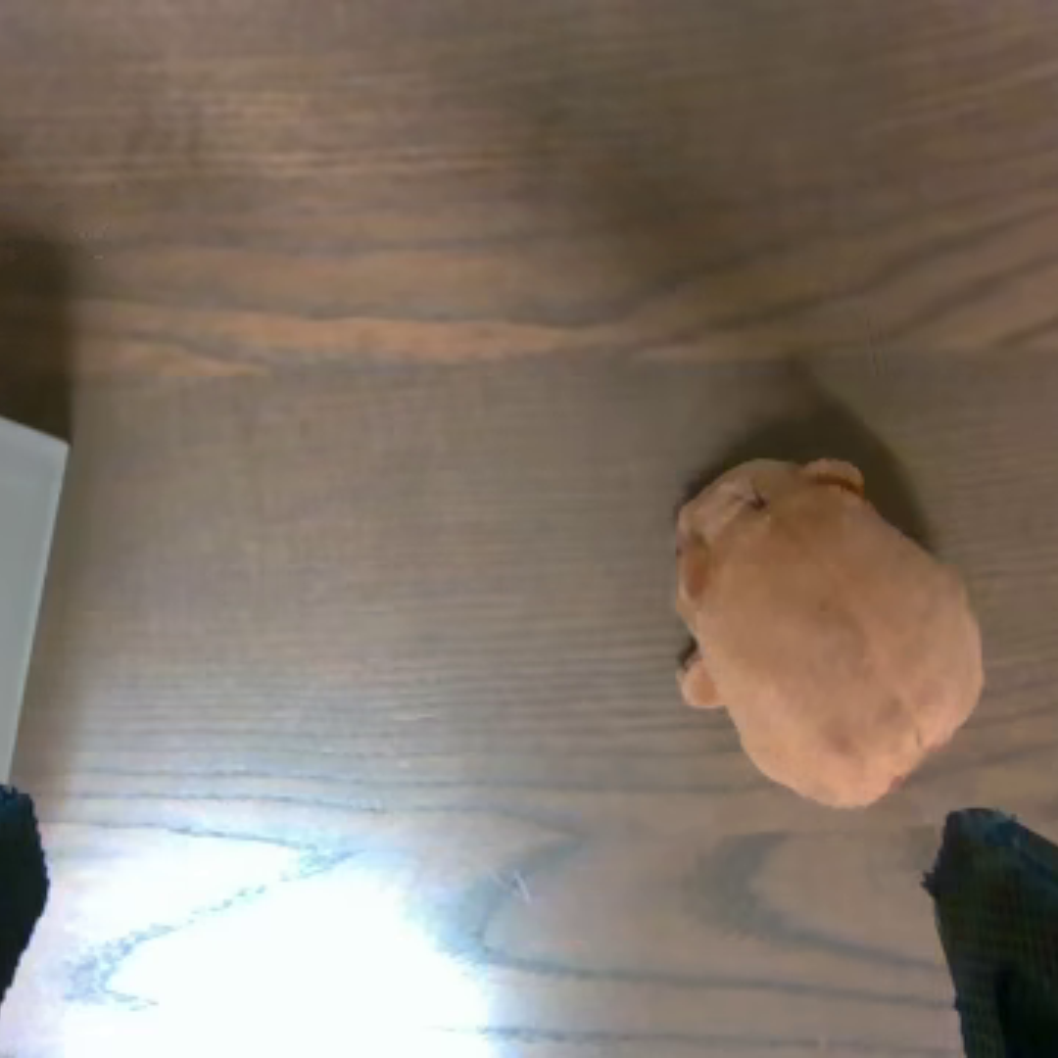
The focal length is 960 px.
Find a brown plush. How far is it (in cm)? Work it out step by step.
Position in the image: (833, 627)
Opposite edges: (686, 500), (936, 749)
Size in the image = √((936 - 686)² + (749 - 500)²) = 353 px
Actual size ≈ 11.0 cm
Distance = focal length · actual size / size in the image = 960 · 11.0 / 353 = 29.9 cm
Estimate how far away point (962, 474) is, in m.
0.364
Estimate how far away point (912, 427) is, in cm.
36.6
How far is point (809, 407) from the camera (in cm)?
36.6
